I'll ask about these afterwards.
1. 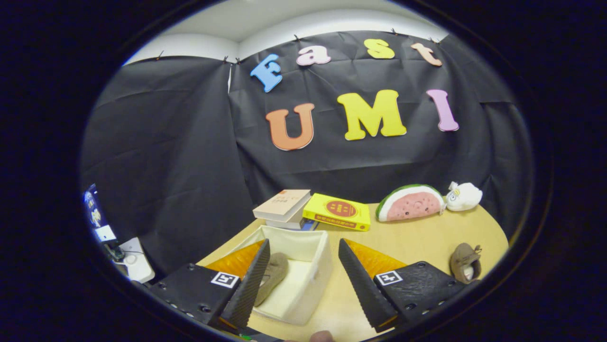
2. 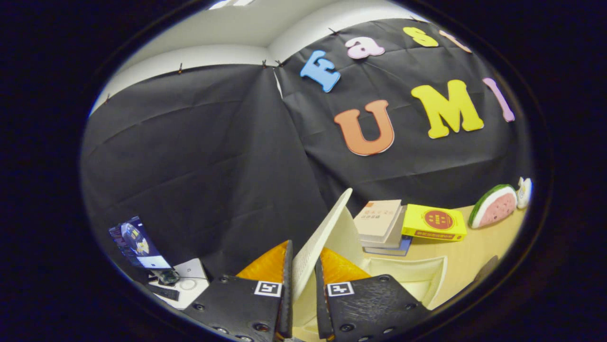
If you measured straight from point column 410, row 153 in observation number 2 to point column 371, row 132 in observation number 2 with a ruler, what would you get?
0.256 m

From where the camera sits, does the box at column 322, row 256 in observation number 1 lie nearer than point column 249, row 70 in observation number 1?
yes

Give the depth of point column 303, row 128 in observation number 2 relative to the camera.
1.004 m

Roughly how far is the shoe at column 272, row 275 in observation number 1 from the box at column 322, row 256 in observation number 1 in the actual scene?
0.169 m

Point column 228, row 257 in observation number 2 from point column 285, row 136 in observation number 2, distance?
0.955 m

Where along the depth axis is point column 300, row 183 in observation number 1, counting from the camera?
0.987 m

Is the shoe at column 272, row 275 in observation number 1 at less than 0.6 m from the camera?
yes

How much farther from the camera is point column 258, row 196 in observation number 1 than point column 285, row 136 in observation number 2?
0.187 m

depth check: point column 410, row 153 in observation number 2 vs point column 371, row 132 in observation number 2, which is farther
point column 371, row 132 in observation number 2

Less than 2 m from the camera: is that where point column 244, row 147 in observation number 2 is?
yes

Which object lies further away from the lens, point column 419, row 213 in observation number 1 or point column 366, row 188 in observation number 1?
point column 366, row 188 in observation number 1

